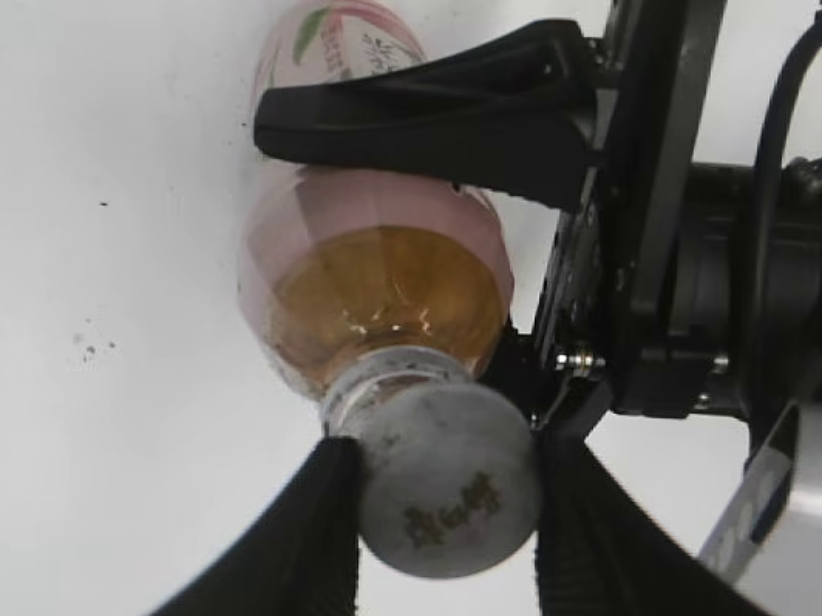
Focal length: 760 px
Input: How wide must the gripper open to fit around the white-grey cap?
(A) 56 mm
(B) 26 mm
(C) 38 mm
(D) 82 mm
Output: (B) 26 mm
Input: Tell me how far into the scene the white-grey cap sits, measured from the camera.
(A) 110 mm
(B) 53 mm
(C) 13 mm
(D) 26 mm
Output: (A) 110 mm
